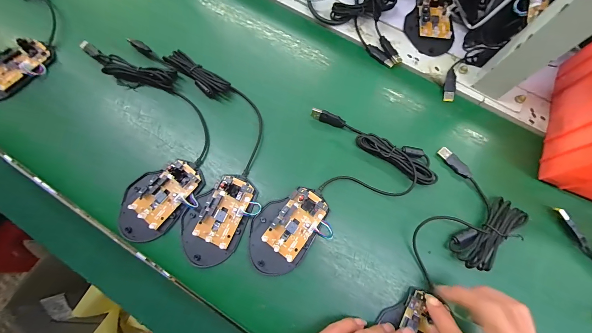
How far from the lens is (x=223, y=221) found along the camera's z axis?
11.75 inches

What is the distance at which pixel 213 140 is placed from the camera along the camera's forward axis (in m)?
0.34

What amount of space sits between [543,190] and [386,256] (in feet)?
0.72

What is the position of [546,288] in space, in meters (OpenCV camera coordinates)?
(0.285, 0.139, 0.288)

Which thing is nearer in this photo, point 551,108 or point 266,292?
point 266,292

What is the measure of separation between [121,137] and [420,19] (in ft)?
2.45

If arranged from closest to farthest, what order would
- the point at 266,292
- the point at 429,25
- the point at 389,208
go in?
the point at 266,292 → the point at 389,208 → the point at 429,25

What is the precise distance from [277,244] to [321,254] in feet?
0.17

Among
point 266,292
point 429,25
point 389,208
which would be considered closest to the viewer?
point 266,292

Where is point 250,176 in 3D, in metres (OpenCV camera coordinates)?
(-0.058, 0.013, 0.322)

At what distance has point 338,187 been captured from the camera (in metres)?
0.32

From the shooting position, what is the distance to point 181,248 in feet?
0.98

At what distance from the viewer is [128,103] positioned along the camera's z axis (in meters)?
0.35

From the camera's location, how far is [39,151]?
1.830ft

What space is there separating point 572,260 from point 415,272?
0.607 feet

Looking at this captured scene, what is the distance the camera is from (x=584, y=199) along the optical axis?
0.31 meters

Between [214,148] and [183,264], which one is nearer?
[183,264]

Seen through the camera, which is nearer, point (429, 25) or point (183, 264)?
point (183, 264)

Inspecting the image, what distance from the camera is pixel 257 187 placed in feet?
1.04

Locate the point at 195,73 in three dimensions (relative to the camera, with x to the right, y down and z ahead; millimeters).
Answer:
(-134, -124, 337)

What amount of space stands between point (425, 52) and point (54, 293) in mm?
1131

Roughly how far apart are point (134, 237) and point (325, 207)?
229mm

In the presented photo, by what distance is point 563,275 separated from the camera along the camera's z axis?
290 mm
